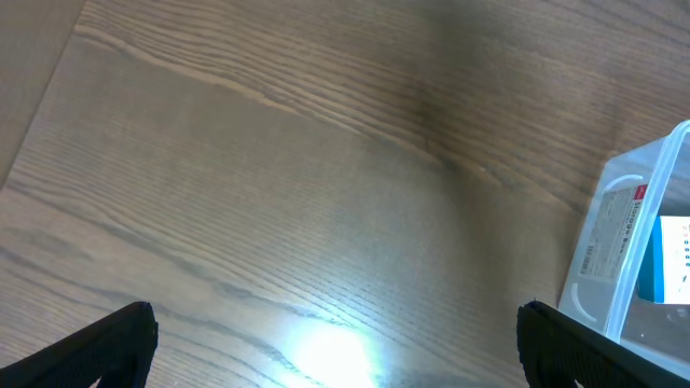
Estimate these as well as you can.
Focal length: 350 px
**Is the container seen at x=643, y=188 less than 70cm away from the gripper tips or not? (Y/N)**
Y

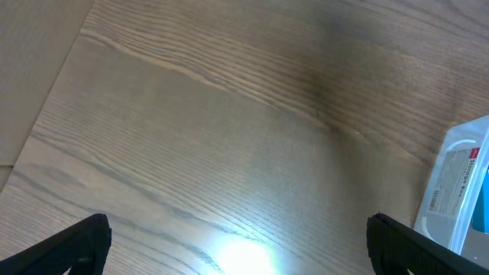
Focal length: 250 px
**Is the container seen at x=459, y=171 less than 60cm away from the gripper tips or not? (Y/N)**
Y

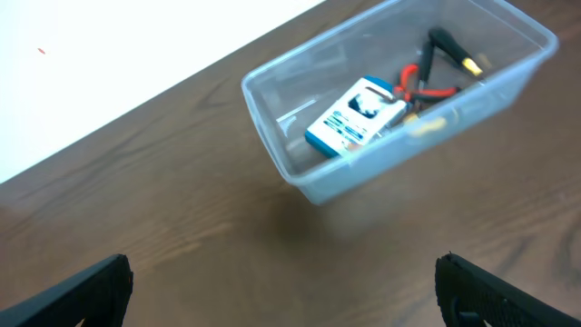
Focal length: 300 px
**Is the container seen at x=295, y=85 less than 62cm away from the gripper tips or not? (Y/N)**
Y

